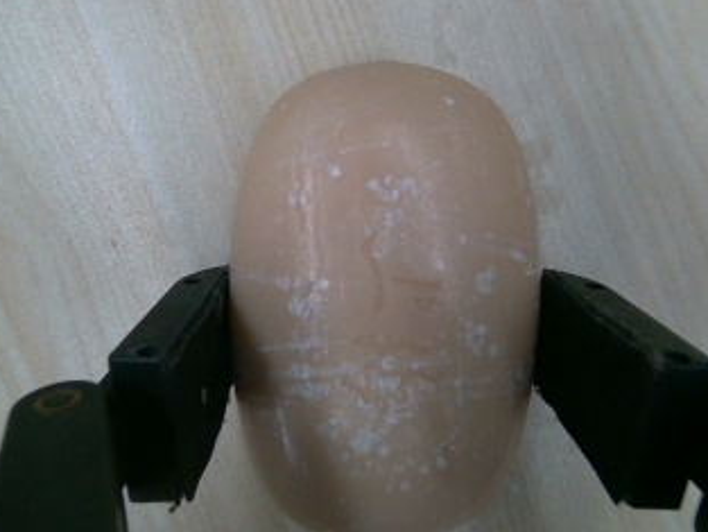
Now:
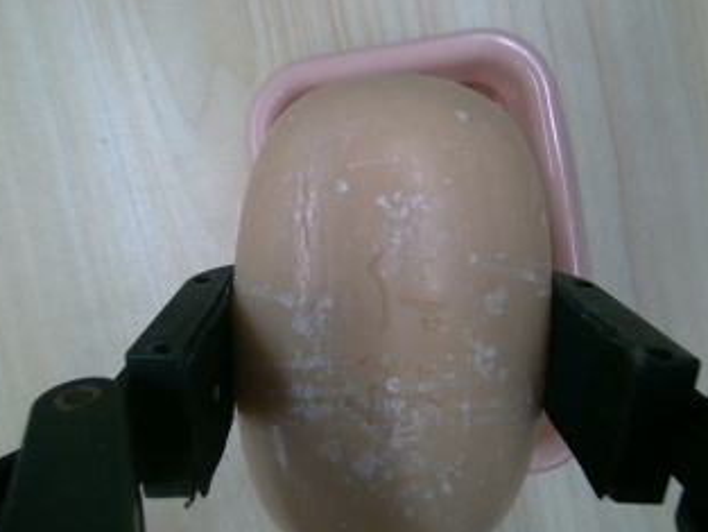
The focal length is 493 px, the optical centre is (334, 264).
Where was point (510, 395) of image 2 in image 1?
moved
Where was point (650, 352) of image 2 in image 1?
on the gripper
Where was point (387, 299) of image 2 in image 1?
moved
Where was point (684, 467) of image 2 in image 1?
on the gripper
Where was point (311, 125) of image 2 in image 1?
moved
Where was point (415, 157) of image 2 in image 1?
moved
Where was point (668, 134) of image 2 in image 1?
out of view
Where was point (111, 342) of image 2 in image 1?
out of view
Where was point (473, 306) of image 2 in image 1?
moved
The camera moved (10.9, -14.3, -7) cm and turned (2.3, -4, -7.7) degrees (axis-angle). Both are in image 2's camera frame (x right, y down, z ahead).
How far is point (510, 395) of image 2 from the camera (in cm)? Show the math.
Same point in image 1: it moved, so can't triangulate
Depth by eye ~ 7.2 cm
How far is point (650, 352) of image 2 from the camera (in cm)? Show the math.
Same point in image 1: it moves with the camera, so can't triangulate
Depth by eye ~ 6.6 cm
